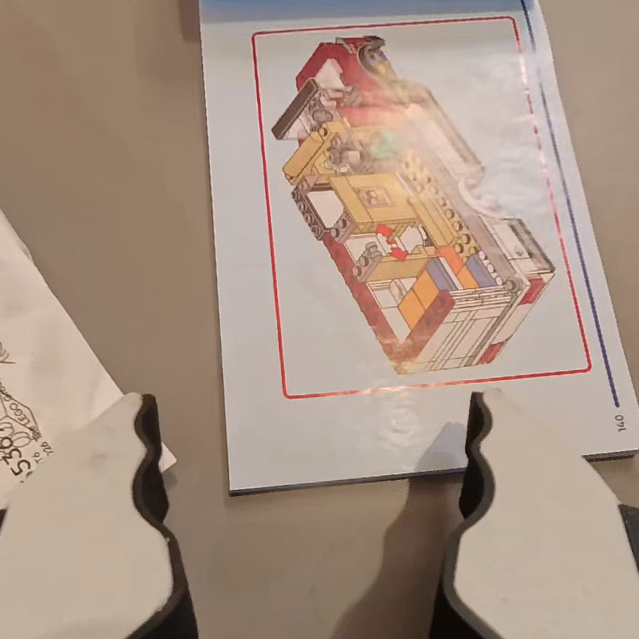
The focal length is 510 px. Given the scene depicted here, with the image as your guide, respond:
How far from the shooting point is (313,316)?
0.17 meters

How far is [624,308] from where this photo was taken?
6.97 inches

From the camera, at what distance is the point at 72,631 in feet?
0.20

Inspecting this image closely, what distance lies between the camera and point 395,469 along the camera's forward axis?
0.15m

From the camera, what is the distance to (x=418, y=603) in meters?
0.13

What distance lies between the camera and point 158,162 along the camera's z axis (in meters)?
0.20

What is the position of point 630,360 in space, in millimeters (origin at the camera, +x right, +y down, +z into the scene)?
(102, 15, 169)

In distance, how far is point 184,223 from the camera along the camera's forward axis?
0.607 feet

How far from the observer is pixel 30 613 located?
2.45 inches

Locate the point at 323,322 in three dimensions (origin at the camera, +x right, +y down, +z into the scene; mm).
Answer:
(1, 3, 168)

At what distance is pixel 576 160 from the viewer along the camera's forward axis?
0.20 meters

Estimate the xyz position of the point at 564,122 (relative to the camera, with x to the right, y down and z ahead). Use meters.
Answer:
(0.088, -0.067, 0.203)
